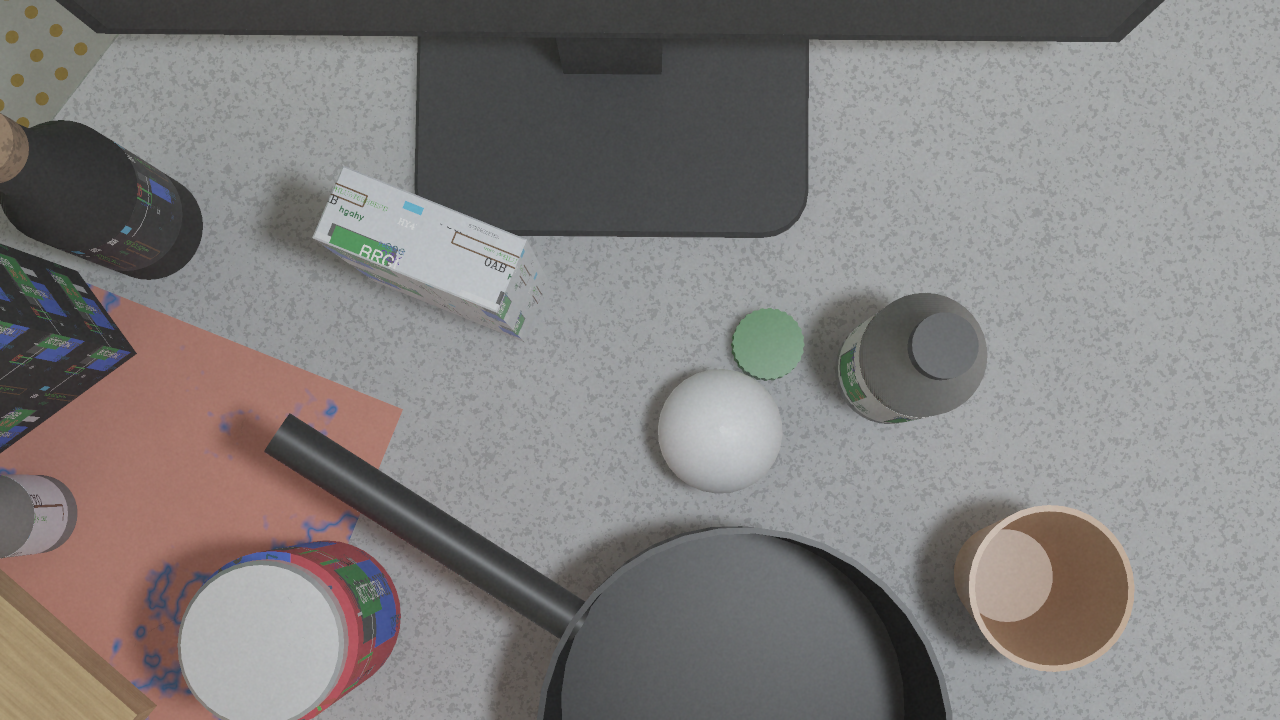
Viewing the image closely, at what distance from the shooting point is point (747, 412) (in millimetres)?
826

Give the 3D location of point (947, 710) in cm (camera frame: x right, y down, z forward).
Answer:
(14.7, 16.8, 76.3)

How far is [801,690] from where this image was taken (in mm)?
874

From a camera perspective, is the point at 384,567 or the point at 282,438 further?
the point at 384,567

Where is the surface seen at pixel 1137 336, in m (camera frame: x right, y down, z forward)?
(0.278, -0.013, 0.891)

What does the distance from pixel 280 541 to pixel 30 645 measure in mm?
140

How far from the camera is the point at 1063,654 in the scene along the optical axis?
794 millimetres

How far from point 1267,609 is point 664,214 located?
398mm

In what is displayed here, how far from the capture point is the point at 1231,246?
89.4 cm

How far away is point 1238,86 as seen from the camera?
901 mm

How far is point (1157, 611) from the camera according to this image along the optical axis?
0.88 metres

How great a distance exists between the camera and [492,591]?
0.77 m

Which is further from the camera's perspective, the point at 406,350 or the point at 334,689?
the point at 406,350

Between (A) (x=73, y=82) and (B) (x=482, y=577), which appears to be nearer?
(B) (x=482, y=577)

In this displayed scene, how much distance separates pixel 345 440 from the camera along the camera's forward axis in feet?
2.92

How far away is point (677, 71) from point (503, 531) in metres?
0.27

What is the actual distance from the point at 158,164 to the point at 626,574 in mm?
350

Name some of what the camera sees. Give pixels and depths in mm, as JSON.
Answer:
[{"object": "cup", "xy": [1047, 587], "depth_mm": 877}, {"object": "ball", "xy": [720, 431], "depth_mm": 822}]
